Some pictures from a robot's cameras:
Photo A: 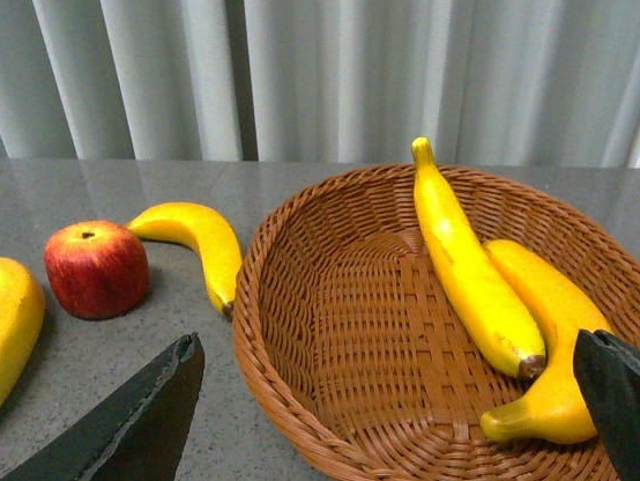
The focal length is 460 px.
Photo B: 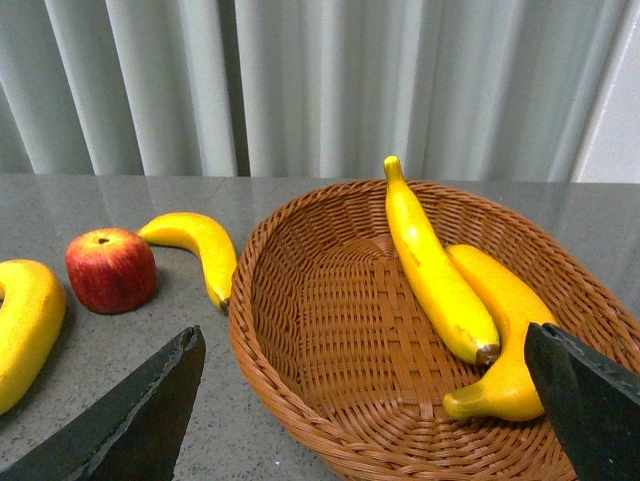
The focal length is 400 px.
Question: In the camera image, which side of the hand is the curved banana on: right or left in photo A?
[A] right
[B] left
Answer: B

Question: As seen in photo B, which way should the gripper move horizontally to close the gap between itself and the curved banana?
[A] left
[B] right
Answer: A

